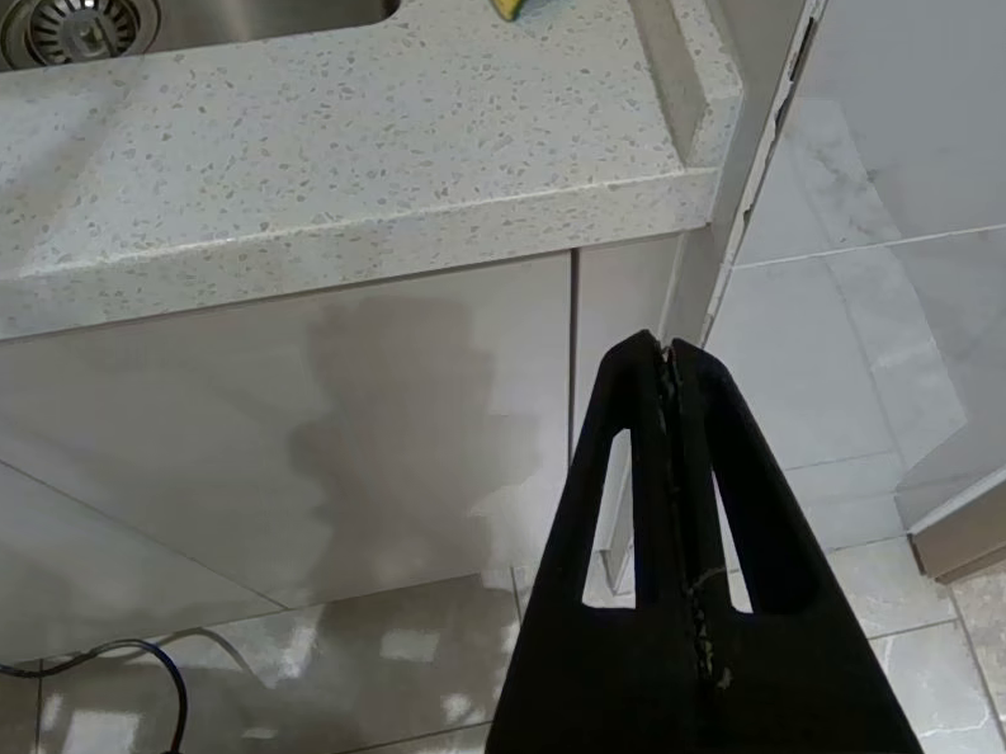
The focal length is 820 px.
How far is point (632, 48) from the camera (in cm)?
35.0
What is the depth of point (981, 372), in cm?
62.1
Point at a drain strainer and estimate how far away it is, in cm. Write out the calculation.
Location: (83, 18)
Endpoints: (2, 27), (157, 9)
Size in the image = sqrt((157 - 2)**2 + (27 - 9)**2) = 156 px
Physical size ~ 11.4 cm
Distance from the camera = focal length * physical size / size in the image = 820 * 11.4 / 156 = 59.9 cm
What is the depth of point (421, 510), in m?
0.787
